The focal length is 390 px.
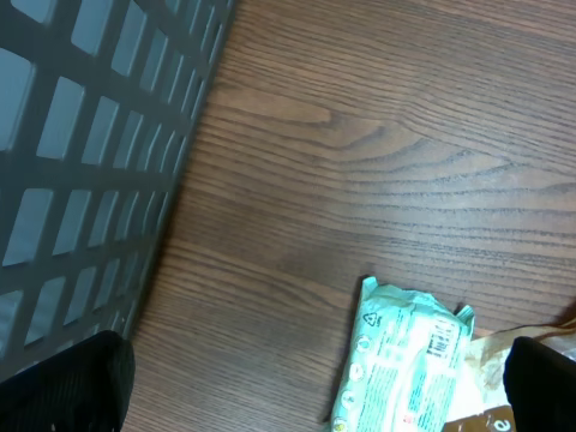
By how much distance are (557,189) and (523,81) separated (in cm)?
7.9

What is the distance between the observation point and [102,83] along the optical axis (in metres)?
0.143

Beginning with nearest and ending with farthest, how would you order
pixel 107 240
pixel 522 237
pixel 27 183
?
pixel 27 183 → pixel 107 240 → pixel 522 237

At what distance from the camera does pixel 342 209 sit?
281 millimetres

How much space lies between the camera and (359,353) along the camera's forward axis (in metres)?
0.257

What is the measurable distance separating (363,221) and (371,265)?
0.033 metres

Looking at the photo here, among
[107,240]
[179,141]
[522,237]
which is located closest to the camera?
[107,240]

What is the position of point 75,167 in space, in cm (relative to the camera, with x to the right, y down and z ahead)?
(-7.6, -1.7, 14.3)

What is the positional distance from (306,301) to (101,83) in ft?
0.649

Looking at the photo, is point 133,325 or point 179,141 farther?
point 133,325

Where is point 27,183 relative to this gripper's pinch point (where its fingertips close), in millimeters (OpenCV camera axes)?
(-84, -44, 27)

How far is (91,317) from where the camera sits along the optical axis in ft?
0.645

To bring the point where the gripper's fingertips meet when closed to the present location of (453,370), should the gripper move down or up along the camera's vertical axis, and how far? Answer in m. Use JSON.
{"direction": "down", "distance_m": 0.067}

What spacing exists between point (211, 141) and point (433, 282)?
192 millimetres

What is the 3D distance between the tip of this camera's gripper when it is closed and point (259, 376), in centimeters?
21.7

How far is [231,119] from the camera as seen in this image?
0.291m

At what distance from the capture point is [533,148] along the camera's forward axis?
0.261m

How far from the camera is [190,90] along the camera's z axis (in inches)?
9.08

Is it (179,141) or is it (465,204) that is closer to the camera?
(179,141)

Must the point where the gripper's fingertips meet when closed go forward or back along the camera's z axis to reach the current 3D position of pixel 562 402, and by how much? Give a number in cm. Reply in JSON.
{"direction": "back", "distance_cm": 2.4}

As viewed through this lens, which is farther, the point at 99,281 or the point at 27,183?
the point at 99,281

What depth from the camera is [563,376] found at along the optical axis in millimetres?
71

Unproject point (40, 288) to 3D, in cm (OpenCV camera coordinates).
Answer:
(-8.9, 2.6, 14.6)

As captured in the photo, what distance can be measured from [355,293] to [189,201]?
141mm

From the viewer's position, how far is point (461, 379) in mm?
256

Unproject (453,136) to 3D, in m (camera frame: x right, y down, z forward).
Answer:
(0.117, -0.057, 0.269)

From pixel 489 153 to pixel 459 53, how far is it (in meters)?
0.074
